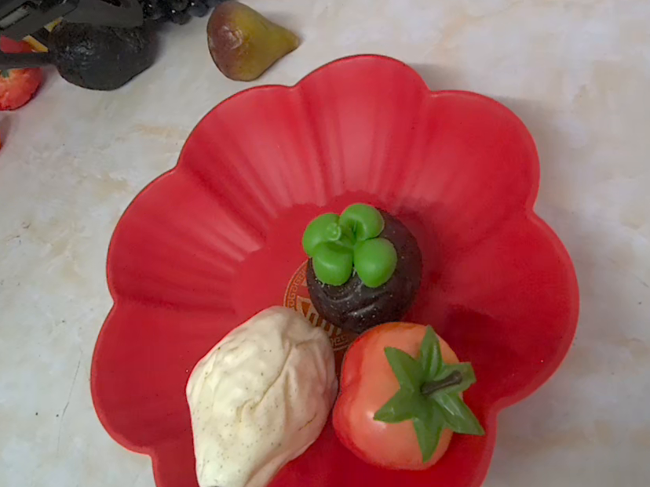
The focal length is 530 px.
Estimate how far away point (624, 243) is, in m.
0.28
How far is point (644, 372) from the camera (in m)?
0.25
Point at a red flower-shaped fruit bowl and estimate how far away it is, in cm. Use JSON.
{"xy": [323, 136], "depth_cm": 33.8}
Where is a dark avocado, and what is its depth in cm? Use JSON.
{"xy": [104, 59], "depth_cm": 44.4}
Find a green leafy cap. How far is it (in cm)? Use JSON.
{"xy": [393, 401], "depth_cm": 20.9}
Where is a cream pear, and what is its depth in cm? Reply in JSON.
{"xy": [261, 398], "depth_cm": 23.4}
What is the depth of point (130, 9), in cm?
41.7
